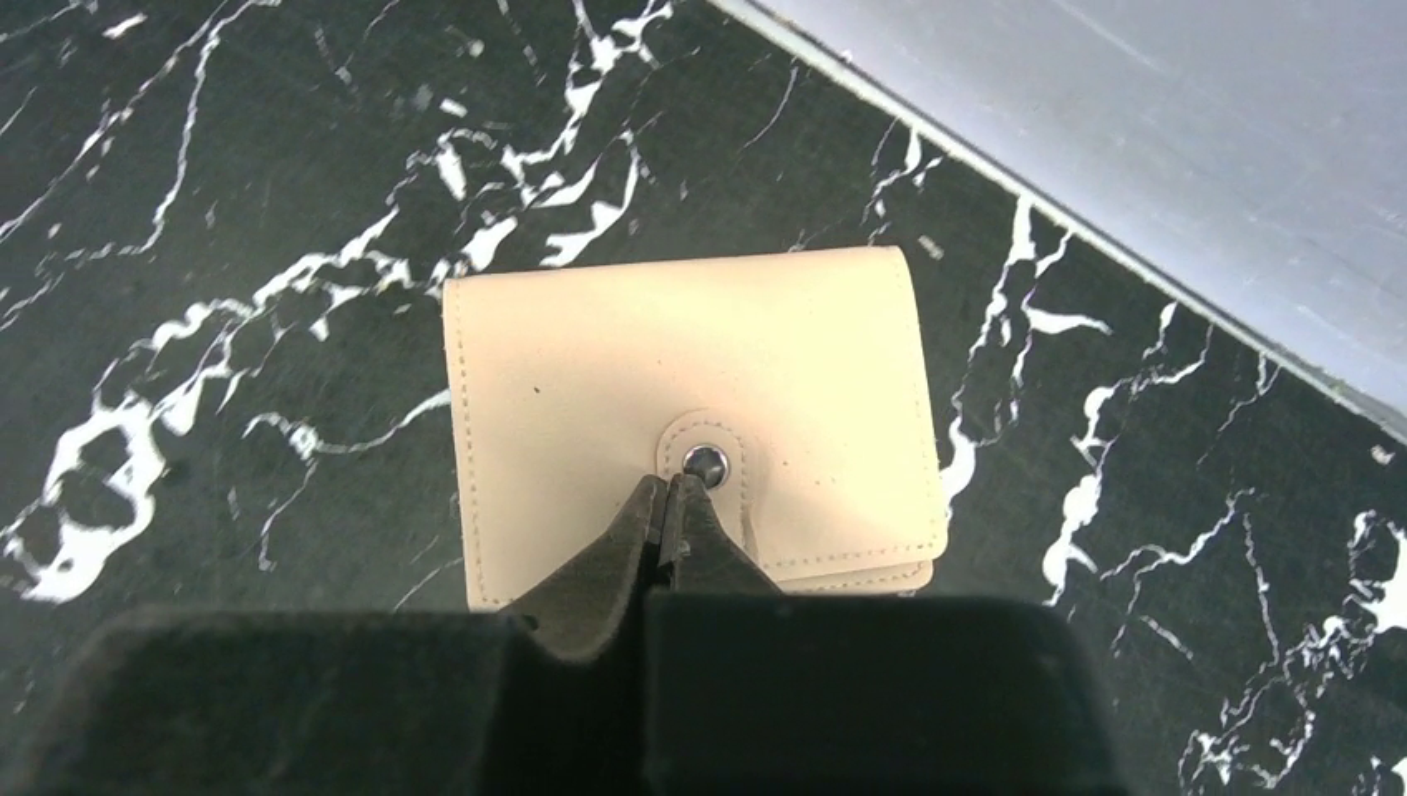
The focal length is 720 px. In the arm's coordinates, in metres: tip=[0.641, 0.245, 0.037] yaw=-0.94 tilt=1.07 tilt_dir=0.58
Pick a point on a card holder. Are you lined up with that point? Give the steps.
Card holder: at (681, 422)
Where the gripper would land if it went straight down: (662, 496)
Offset right in the image ~ 0.003 m
Offset up in the image ~ 0.014 m
Image right, in the arm's axes = (cos(yaw), sin(yaw)) = (cos(-0.94), sin(-0.94)) = (0.590, -0.808)
Image up, in the arm's axes = (-sin(yaw), cos(yaw)) = (0.808, 0.590)
Move = offset right * image right + offset up * image up = 0.003 * (0.590, -0.808) + 0.014 * (0.808, 0.590) = (0.013, 0.006) m
New position = tip + move = (0.641, 0.245) + (0.013, 0.006) = (0.654, 0.251) m
Length of the move = sqrt(0.013**2 + 0.006**2) = 0.014 m
Lined up (within 0.02 m)? 0.014 < 0.02, so yes
